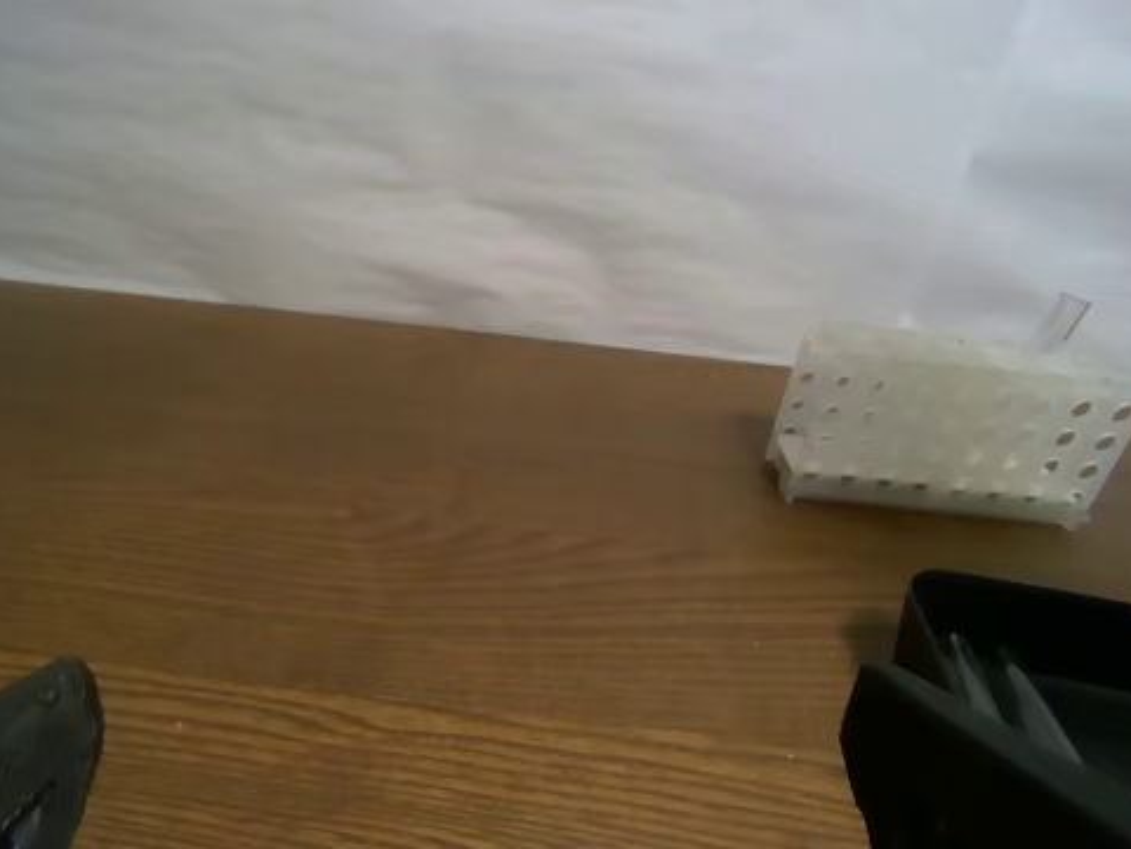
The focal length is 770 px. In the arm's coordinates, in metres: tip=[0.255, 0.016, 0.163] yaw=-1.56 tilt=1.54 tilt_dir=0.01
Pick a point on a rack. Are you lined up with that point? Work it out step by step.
Rack: pixel (943, 425)
Going straight down, the gripper lands: below the picture
Error right in the picture ≈ 0.264 m
Error up in the picture ≈ 0.333 m
Picture right, in the arm's axes = (cos(yaw), sin(yaw)) = (cos(-1.56), sin(-1.56)) = (0.011, -1.000)
Picture up, in the arm's axes = (-sin(yaw), cos(yaw)) = (1.000, 0.011)
Move = error right × picture right + error up × picture up = 0.264 × (0.011, -1.000) + 0.333 × (1.000, 0.011) = (0.336, -0.260) m
Goal = tip + move = (0.255, 0.016) + (0.336, -0.260) = (0.591, -0.244) m
Length of the move = √(0.336² + (-0.260)²) = 0.425 m
Lined up (within 0.02 m)? 0.425 ≥ 0.02, so no
